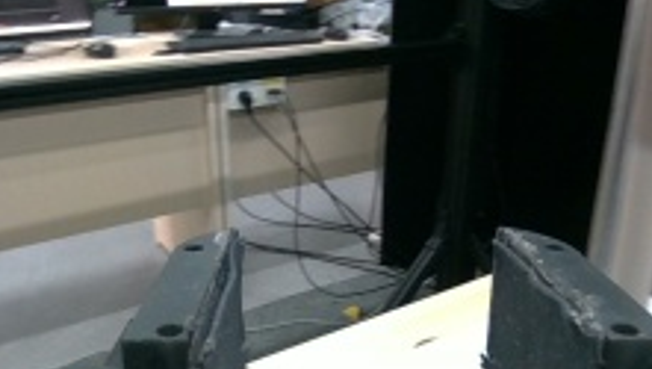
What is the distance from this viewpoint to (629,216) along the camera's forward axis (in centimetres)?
18.5

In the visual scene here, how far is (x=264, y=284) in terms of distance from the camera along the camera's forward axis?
6.672 feet

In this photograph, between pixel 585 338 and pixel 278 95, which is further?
pixel 278 95

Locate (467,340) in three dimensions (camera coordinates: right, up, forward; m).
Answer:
(0.130, -0.144, 0.581)

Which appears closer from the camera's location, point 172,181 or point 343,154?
point 172,181

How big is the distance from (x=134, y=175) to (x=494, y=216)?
92.9 centimetres

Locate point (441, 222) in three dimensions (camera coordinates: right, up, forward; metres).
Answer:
(0.293, -0.100, 1.640)

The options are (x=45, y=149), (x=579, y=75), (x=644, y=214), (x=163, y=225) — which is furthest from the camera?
(x=163, y=225)

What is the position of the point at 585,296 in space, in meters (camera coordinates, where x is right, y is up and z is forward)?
(0.033, -0.015, 0.082)

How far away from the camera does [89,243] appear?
2.353 metres

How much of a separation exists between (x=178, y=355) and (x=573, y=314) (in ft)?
0.160

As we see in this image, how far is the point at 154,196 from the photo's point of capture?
1.711 meters

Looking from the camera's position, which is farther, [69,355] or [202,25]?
[202,25]

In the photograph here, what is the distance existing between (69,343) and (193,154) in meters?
0.628

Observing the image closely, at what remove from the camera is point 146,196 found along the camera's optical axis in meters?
1.697

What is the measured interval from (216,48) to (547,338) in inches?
66.47

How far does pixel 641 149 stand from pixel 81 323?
1.895 metres

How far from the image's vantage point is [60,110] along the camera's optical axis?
1519mm

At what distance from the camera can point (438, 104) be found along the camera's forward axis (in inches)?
61.35

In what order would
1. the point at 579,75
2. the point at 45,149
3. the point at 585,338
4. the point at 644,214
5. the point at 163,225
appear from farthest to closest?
the point at 163,225
the point at 45,149
the point at 579,75
the point at 644,214
the point at 585,338

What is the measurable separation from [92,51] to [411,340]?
4.439ft

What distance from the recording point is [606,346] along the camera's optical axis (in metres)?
0.072

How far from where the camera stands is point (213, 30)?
2.020 metres
